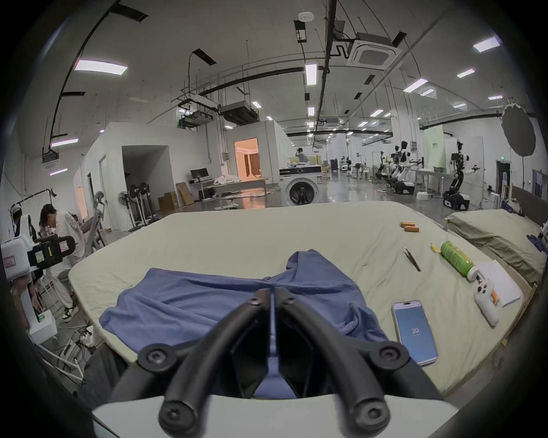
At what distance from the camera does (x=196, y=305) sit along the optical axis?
1.099 ft

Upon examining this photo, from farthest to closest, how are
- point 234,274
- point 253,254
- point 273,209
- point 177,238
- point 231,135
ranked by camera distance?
point 231,135 → point 273,209 → point 177,238 → point 253,254 → point 234,274

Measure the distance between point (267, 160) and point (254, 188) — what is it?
5.088 meters

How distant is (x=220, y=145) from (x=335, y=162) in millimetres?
5658

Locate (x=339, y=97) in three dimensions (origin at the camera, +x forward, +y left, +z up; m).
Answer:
(7.344, -3.879, 7.192)

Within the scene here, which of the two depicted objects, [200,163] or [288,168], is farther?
[200,163]

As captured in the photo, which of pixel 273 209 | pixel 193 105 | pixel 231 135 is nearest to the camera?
pixel 273 209

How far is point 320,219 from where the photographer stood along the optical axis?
83.7 centimetres

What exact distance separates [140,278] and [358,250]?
2.551 feet

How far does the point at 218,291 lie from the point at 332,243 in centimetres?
41.8

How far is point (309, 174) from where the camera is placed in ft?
6.901

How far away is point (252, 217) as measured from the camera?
102.1 centimetres

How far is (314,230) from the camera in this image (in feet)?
2.314

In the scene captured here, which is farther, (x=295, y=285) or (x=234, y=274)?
(x=234, y=274)

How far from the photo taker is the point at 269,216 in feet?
3.216

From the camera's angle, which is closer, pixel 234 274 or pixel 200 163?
pixel 234 274

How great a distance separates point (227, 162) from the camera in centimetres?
711.3

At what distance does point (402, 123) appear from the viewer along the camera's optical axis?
450.4 centimetres

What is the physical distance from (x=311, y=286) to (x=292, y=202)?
200.9cm

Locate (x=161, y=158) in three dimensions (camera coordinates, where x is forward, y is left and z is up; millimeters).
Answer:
(4846, 4202, 2291)

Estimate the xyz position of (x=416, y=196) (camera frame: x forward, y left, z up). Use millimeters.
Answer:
(3356, -3951, 627)

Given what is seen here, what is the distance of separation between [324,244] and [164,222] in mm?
1230

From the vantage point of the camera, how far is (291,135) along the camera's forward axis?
8.107 metres
